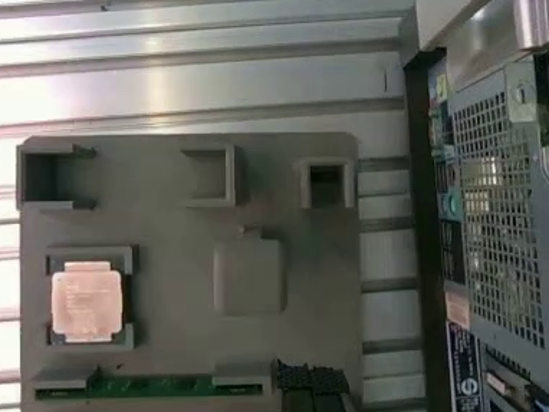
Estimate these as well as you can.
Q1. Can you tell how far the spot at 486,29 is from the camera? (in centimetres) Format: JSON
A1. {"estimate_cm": 26.3}

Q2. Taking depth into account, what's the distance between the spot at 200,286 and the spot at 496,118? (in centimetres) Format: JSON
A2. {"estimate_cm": 20.6}

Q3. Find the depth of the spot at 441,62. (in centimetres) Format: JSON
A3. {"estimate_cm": 32.8}

